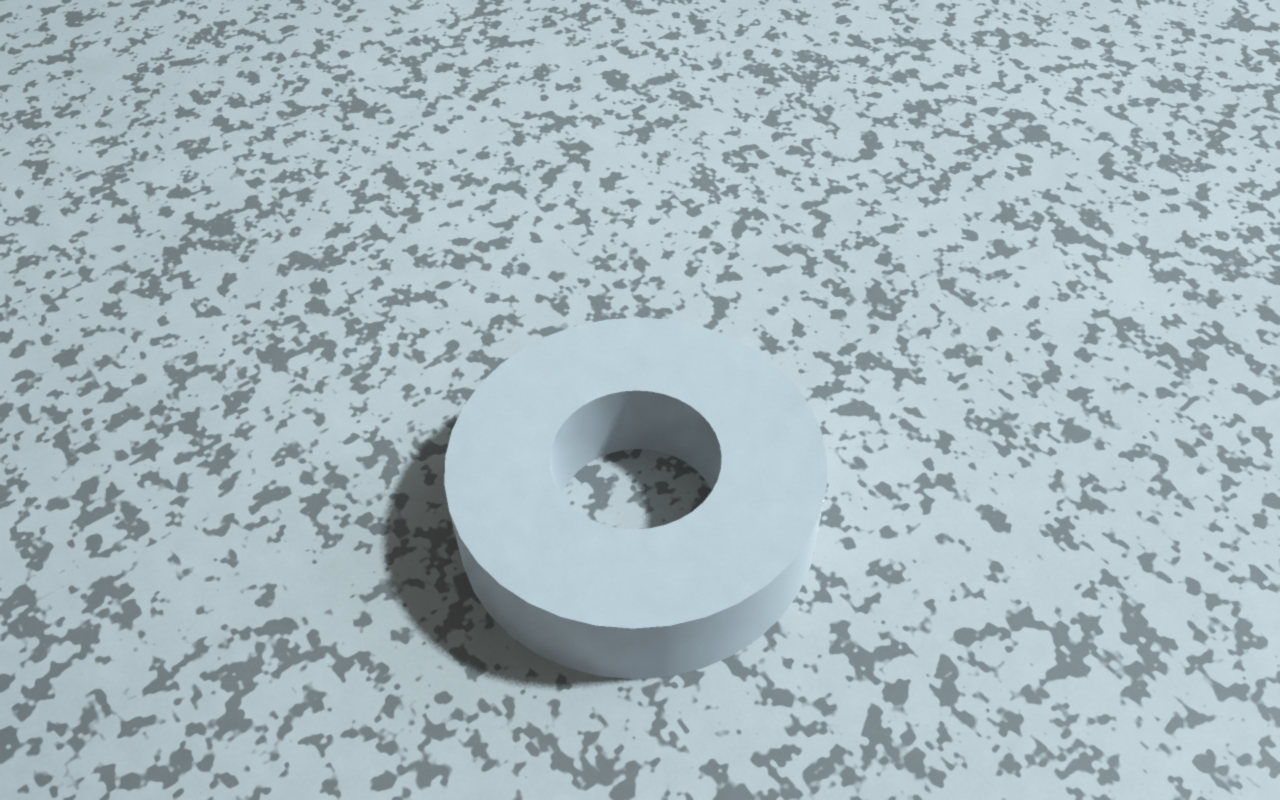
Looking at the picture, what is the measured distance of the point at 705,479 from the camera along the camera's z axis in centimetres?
23.3

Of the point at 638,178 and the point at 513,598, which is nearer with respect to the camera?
the point at 513,598

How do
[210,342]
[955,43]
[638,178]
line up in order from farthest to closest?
[955,43], [638,178], [210,342]

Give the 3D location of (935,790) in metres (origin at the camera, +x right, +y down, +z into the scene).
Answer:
(0.049, 0.065, 0.192)

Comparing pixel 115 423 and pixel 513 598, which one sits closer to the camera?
pixel 513 598

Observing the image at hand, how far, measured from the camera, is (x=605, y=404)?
0.23 meters

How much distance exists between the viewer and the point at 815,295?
0.27 meters

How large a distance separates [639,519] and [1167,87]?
0.20 m

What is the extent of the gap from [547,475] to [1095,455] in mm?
113

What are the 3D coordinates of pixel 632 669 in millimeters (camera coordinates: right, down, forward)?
(-1, 48, 202)

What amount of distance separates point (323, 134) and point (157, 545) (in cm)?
12.9

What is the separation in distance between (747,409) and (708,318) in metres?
0.05

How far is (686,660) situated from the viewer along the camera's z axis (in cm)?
20.2

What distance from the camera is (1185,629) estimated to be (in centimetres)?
21.0

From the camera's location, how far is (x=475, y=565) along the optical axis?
202mm

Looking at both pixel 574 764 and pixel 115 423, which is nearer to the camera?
pixel 574 764

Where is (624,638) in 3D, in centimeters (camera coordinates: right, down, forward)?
(-0.3, 4.0, 19.4)

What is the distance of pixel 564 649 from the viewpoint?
0.20 metres

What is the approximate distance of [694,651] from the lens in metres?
0.20

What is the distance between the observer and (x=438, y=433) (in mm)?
241

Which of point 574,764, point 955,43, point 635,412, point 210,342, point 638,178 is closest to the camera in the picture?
point 574,764

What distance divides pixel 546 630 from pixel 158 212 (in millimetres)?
162

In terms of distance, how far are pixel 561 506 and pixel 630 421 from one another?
31 mm
